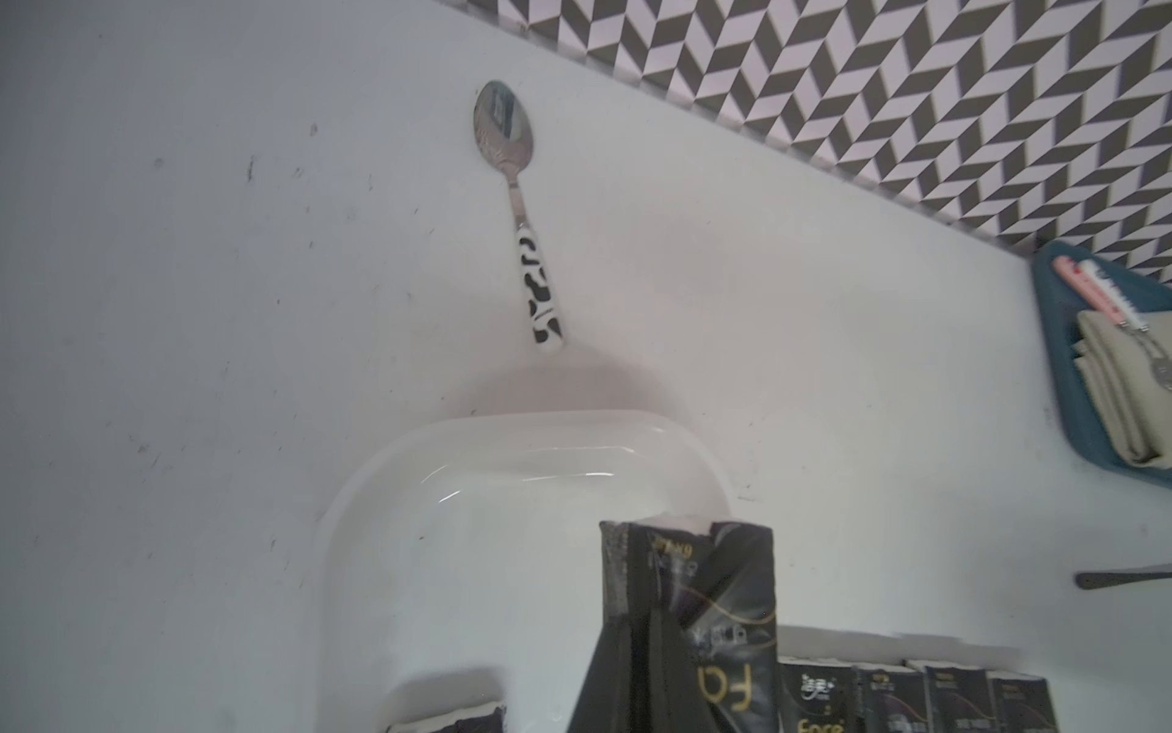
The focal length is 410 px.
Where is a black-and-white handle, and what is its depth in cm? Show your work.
Pixel: (543, 309)
Edges: (521, 225), (553, 352)
Apparent size = sqrt((553 - 521)^2 + (352 - 225)^2) = 131 px
Actual size: about 8.6 cm
Depth = focal length * actual size / apparent size = 410 * 8.6 / 131 = 26.9 cm
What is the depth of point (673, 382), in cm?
27.4
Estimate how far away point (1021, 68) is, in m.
0.328
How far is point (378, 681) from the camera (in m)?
0.186
